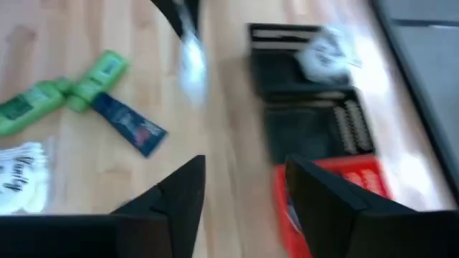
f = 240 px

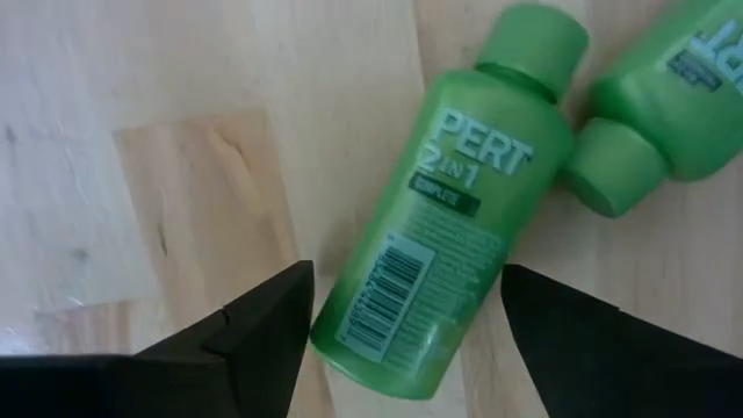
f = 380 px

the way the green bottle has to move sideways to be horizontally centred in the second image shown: left.
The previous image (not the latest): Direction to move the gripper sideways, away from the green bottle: right.
